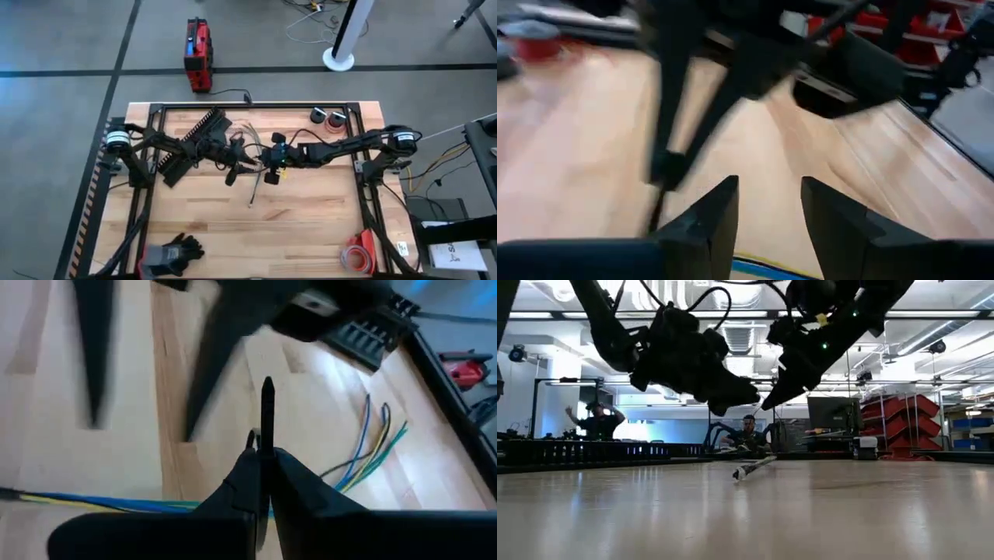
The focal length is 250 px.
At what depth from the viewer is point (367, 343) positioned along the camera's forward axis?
0.32 m

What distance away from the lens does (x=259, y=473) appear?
8.1 cm

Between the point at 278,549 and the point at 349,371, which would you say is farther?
the point at 349,371

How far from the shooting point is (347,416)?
265mm

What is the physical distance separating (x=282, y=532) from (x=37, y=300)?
0.955ft

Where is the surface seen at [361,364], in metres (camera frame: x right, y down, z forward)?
(0.138, -0.068, 0.306)

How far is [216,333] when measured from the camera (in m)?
0.09

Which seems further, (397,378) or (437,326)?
(437,326)

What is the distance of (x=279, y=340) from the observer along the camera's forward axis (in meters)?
0.29

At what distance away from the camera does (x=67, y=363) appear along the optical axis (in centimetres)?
20.9

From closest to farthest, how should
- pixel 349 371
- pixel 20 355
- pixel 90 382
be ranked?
pixel 90 382 → pixel 20 355 → pixel 349 371

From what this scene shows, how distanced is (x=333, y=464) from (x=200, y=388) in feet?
0.60

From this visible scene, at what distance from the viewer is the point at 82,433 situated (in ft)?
0.62

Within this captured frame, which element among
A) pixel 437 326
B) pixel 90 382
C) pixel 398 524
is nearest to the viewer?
pixel 398 524

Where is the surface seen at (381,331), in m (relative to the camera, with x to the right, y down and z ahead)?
(0.173, -0.114, 0.323)

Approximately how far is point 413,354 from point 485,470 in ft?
0.53

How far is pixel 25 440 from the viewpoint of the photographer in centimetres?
17.6

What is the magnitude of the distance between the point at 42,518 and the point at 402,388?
367mm

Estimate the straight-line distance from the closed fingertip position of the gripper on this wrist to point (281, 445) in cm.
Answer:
12.1

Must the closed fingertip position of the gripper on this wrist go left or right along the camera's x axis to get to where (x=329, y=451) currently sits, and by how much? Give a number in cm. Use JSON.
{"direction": "right", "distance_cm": 6.7}

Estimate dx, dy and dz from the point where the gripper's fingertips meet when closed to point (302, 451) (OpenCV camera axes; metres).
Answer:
(0.039, 0.010, 0.122)

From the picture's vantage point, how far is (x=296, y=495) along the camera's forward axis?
0.07 meters

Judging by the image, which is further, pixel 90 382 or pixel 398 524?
pixel 90 382

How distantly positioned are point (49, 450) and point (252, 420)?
155 millimetres

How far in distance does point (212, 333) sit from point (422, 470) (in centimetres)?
27.0

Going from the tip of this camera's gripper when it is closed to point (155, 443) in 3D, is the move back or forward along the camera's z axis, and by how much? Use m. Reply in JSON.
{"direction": "forward", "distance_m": 0.090}

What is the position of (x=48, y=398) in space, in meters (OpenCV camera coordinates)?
(-0.154, -0.017, 0.193)
